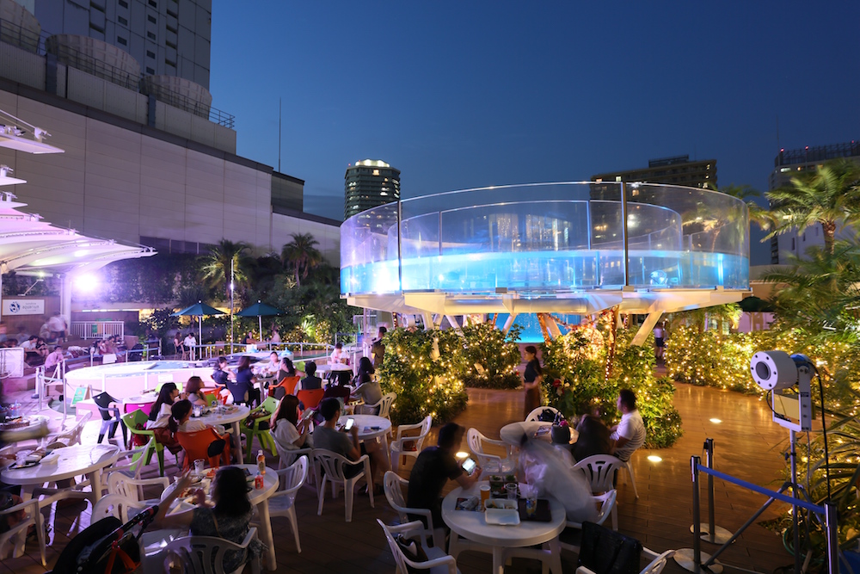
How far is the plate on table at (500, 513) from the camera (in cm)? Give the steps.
Endpoints: (484, 512), (518, 512)
True size ≈ 26.4 cm
Apparent size = 518 - 484 = 34 px
Focal length ≈ 460 px
Distance = focal length · true size / apparent size = 460 · 26.4 / 34 = 357.2 cm
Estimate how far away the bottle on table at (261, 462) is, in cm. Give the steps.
Endpoints: (260, 449), (262, 475)
True size ≈ 25.5 cm
Apparent size = √((262 - 260)² + (475 - 449)²) = 26 px
Distance = focal length · true size / apparent size = 460 · 25.5 / 26 = 451.2 cm
